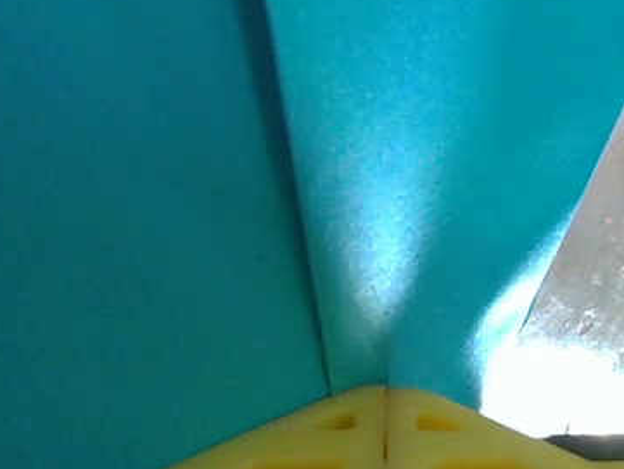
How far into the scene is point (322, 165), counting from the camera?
2.7 in
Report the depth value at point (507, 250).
3.9 in
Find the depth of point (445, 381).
4.2 in
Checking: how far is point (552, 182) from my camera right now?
3.9 in
